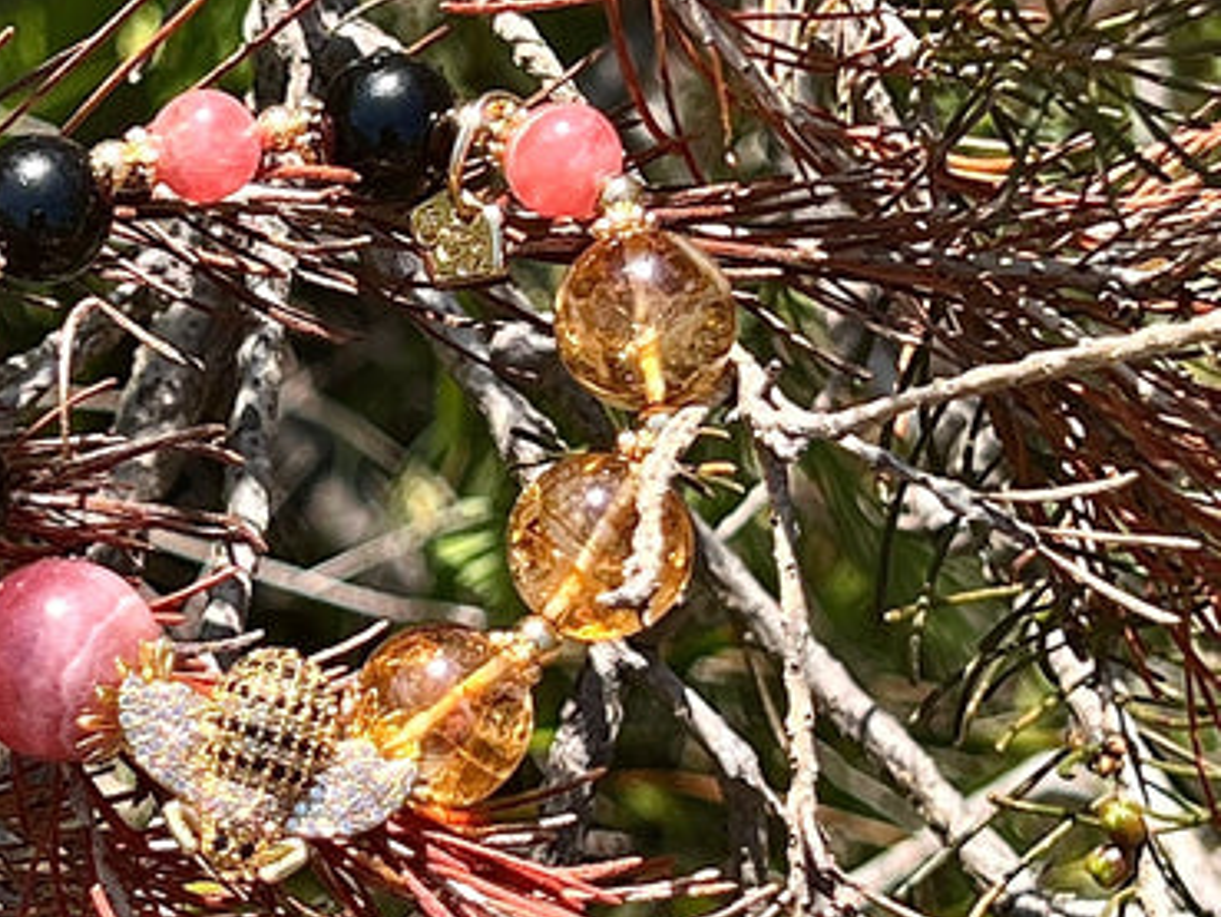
The width of the bee charm located at (x=256, y=759) is 2.1 cm.
